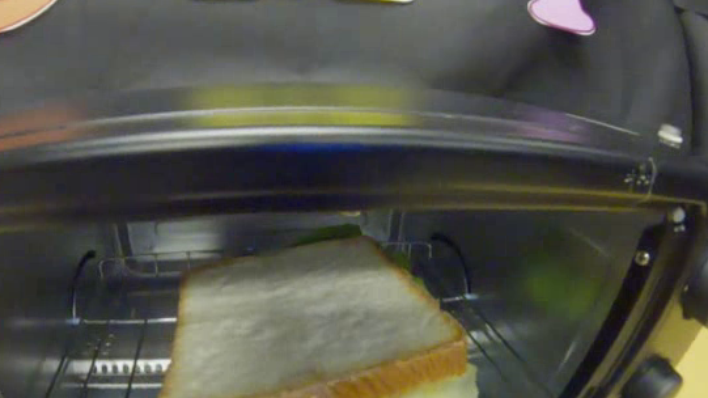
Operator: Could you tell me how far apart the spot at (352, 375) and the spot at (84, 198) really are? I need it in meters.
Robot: approx 0.088 m
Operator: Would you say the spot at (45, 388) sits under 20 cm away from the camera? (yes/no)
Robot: Yes
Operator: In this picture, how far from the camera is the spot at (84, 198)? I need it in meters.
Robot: 0.059 m.
